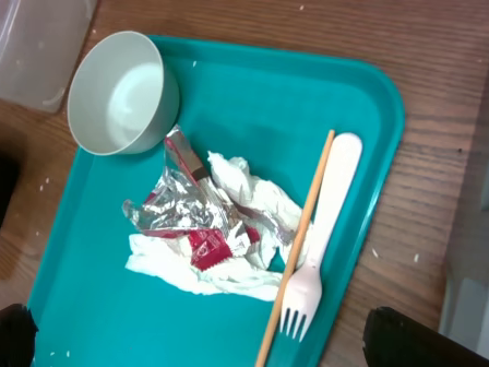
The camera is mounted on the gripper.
1. Is the separation between the teal tray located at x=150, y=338 and the tool tip below 50 cm? Write 1 for yes and 0 for no.
1
2. Should the hand be moved left or right to match up with the small white cup?
left
3. Tell me the along-axis distance from the gripper's tips to the small white cup.
about 31.8 cm
